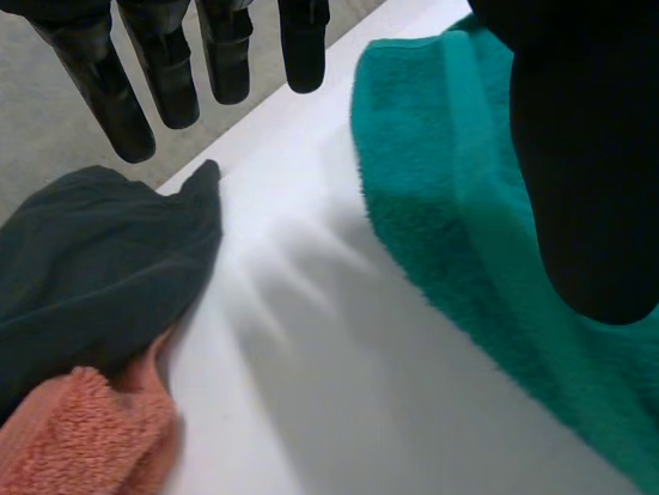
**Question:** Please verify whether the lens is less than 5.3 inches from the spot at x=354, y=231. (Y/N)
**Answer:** N

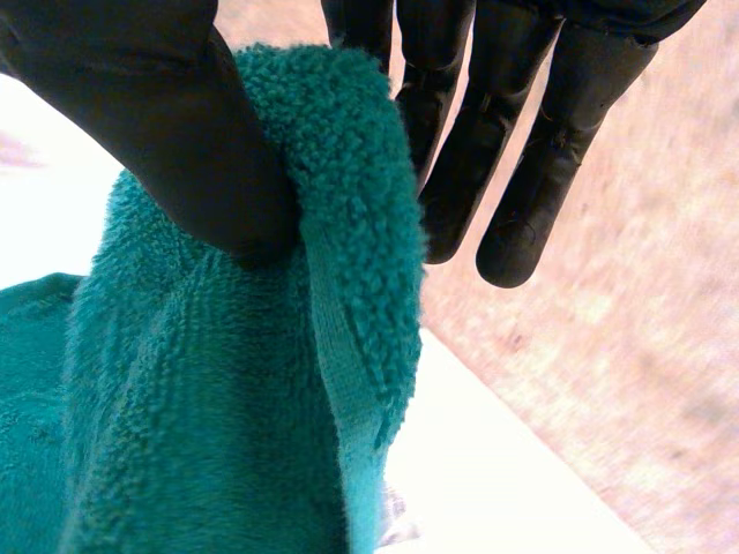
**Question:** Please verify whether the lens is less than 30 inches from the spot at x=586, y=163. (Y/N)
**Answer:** Y

